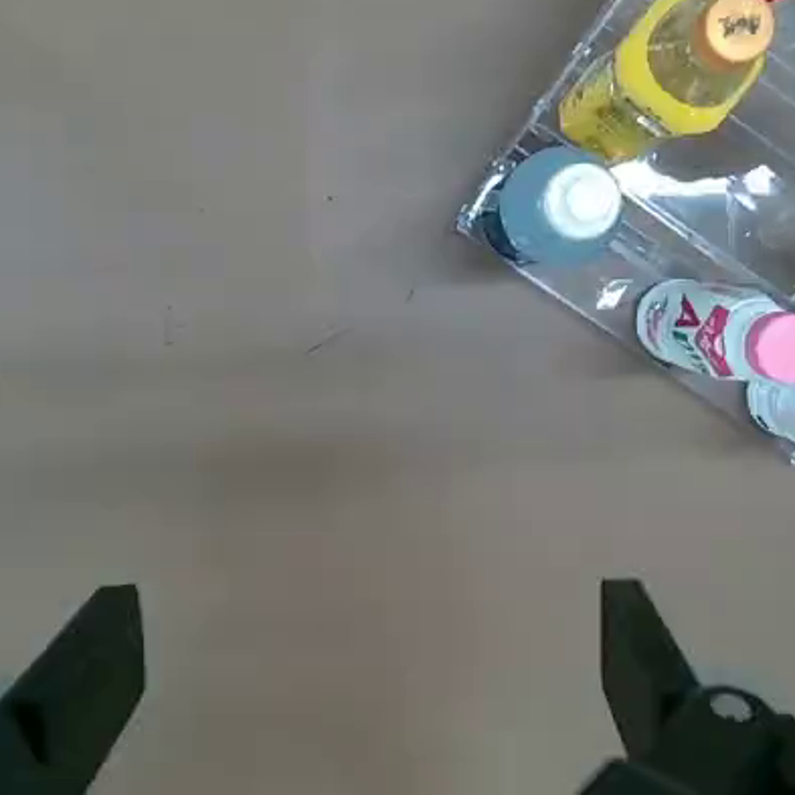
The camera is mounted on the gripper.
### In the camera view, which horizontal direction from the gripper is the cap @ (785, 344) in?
right

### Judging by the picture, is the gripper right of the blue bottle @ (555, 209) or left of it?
left

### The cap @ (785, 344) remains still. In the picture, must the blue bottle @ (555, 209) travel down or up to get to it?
down

